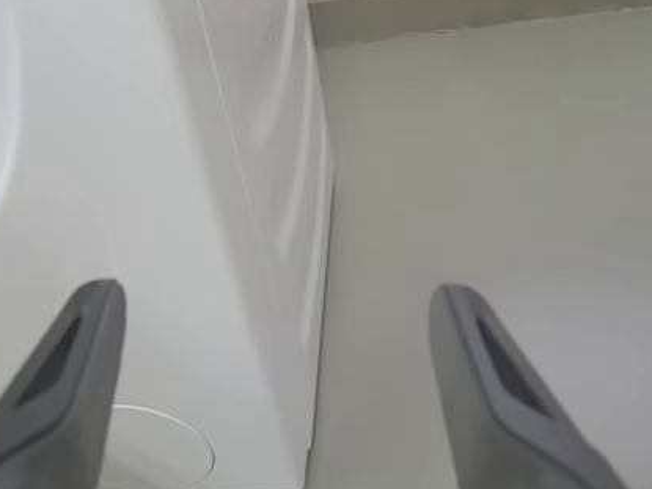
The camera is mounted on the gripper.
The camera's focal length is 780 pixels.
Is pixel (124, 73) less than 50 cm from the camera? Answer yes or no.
yes
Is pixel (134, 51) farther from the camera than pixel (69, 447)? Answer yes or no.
yes
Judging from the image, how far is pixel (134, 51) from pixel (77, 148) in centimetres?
It's about 6.4 cm.
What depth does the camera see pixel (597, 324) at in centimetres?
I'd estimate 64.5 cm.
